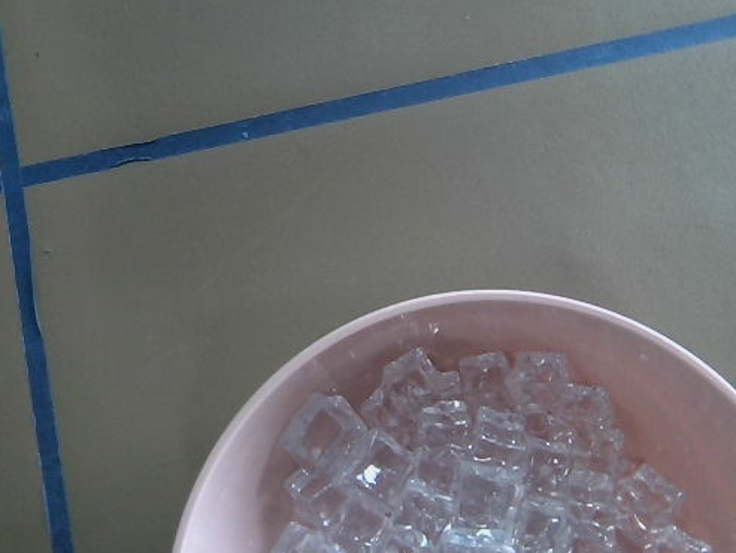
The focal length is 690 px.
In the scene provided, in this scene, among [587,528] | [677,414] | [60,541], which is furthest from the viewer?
[60,541]

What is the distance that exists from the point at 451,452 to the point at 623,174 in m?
0.149

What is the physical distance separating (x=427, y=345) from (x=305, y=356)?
6.2 centimetres

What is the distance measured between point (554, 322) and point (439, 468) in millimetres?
79

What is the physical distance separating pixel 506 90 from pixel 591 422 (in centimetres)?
15.2

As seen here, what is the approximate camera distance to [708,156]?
0.318 meters

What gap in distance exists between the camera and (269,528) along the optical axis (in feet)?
0.913

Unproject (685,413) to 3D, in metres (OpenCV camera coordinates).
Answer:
(0.107, 0.046, 0.240)

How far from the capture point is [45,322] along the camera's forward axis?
32.0 centimetres

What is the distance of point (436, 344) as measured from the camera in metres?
0.262

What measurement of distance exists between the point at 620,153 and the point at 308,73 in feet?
0.488

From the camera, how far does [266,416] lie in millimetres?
235

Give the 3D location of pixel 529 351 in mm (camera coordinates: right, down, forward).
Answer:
(63, 29, 274)

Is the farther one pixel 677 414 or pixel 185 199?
pixel 185 199

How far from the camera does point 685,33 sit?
320 millimetres

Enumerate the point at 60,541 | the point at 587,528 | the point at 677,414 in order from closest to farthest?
the point at 677,414 → the point at 587,528 → the point at 60,541

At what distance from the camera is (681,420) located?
24.7 cm

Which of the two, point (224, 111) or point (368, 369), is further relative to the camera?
point (224, 111)

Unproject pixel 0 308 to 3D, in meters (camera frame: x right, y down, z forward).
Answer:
(-0.174, 0.015, 0.320)

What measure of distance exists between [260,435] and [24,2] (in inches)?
9.66

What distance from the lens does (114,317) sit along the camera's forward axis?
1.048 feet

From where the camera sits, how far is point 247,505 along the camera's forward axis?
0.864 feet

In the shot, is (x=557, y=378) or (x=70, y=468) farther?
(x=70, y=468)
